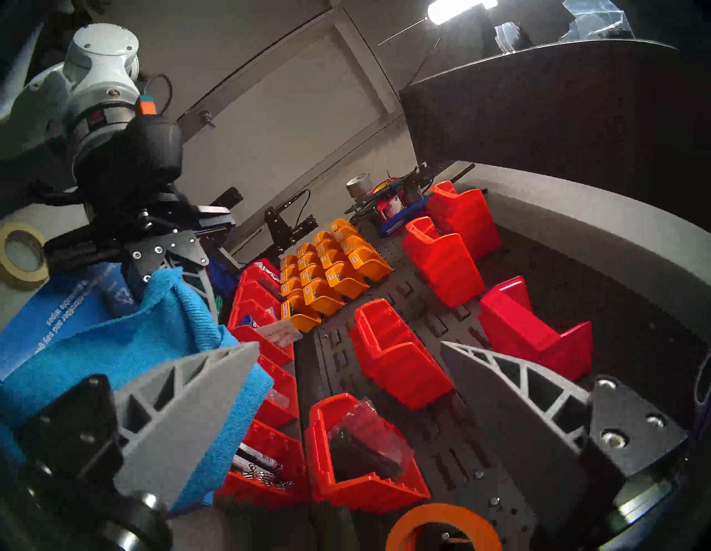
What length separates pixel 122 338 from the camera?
0.153 meters

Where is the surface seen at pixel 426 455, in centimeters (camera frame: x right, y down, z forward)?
(10.4, 25.1, 34.4)

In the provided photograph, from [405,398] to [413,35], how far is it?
2.900 m

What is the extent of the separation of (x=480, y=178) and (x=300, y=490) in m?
1.104

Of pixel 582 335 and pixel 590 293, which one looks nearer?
pixel 582 335

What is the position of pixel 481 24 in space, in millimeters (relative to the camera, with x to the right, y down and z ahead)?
(506, -961, 843)

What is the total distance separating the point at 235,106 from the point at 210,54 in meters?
0.475

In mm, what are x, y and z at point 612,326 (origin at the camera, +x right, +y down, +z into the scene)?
(362, 75, 311)

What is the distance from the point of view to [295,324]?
2.227 feet

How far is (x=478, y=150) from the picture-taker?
2.548 feet

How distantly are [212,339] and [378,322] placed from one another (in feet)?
0.876

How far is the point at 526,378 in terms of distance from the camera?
0.071m

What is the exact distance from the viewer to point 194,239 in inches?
7.91

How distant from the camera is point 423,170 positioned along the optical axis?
3.426 ft

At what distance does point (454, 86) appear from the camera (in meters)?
0.660

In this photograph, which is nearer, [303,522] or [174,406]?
[174,406]

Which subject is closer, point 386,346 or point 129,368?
point 129,368

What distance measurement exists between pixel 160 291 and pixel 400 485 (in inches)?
12.06

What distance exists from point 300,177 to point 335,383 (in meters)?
2.225

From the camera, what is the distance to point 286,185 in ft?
7.971

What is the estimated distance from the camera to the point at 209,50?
181.6cm

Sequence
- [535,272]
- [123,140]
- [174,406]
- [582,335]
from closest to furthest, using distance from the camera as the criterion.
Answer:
[174,406], [123,140], [582,335], [535,272]

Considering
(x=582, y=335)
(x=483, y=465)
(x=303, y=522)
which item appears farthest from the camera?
(x=303, y=522)
